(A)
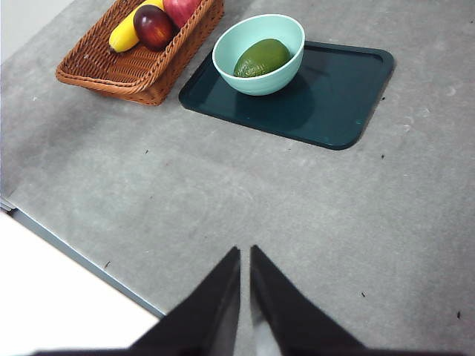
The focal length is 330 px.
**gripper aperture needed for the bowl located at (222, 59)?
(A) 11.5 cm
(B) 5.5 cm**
A

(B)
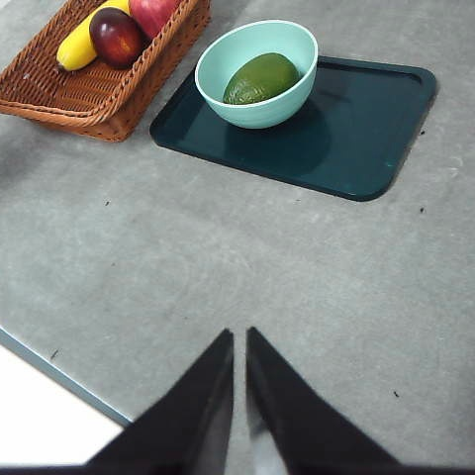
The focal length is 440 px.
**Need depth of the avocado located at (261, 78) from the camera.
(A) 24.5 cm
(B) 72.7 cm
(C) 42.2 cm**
C

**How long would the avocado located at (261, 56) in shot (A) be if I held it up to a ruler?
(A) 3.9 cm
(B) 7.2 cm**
B

